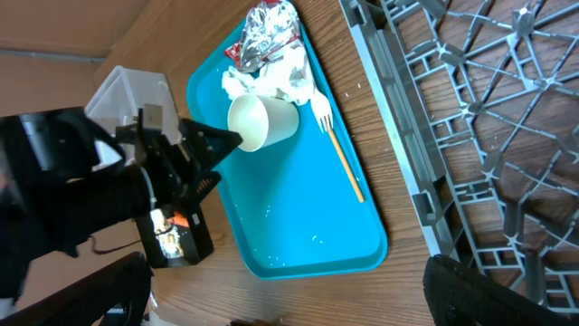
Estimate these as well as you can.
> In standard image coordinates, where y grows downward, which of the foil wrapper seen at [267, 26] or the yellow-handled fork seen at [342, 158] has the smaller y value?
the foil wrapper
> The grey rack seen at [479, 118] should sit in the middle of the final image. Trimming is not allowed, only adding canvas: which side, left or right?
right
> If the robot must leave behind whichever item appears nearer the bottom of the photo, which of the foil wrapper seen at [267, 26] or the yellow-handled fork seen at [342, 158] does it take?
the foil wrapper
